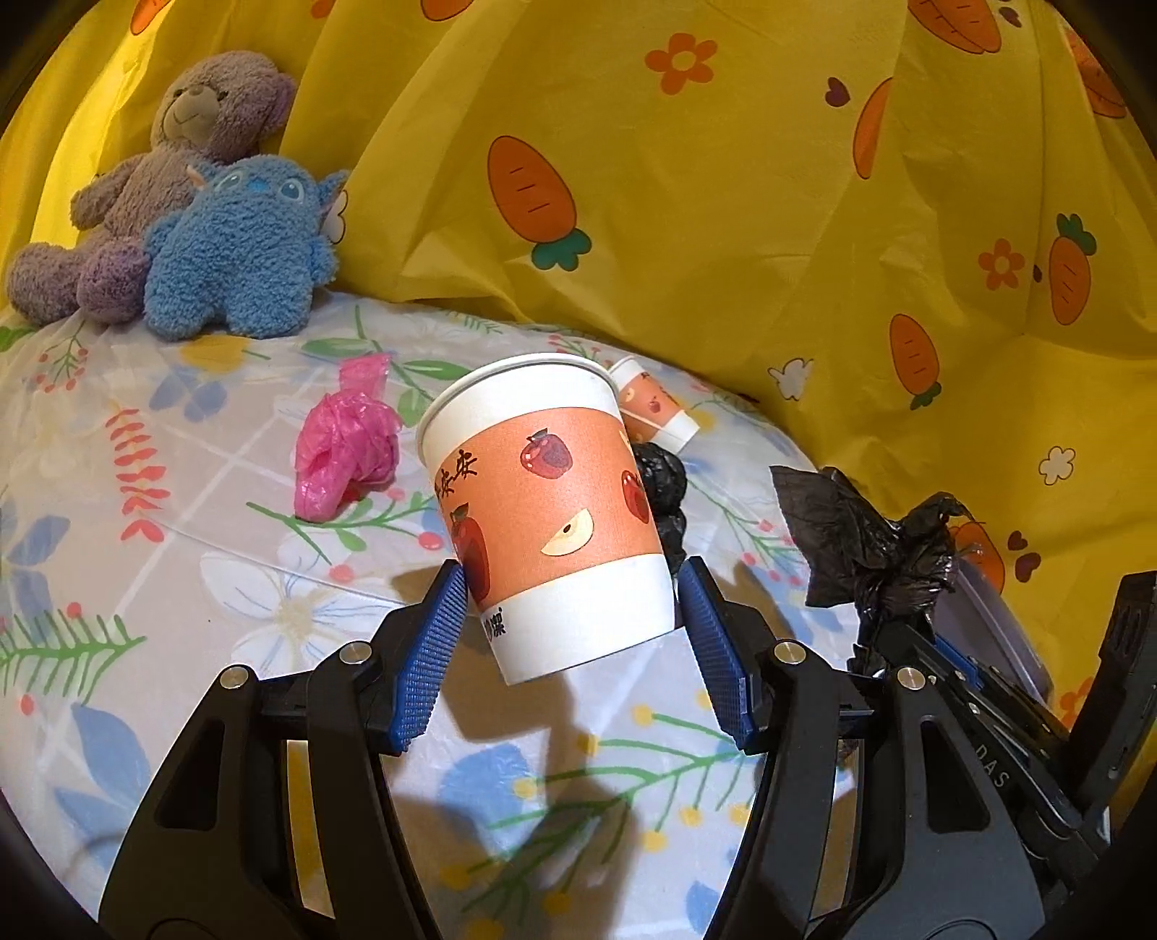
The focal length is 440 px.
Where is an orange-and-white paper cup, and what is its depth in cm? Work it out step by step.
Position in the image: (524, 448)
Edges: (497, 362), (594, 658)
Span in pixels = √((594 - 497)² + (658 - 362)²) = 311 px
Actual span ≈ 7.6 cm
Depth = focal length × actual span / span in pixels = 440 × 7.6 / 311 = 10.8 cm
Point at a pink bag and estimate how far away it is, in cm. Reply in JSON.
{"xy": [347, 442], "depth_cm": 19.7}
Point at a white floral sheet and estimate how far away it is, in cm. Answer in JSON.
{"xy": [584, 801], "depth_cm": 13.9}
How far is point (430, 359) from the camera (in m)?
0.355
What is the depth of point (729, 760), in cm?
17.2
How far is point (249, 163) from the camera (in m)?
0.257
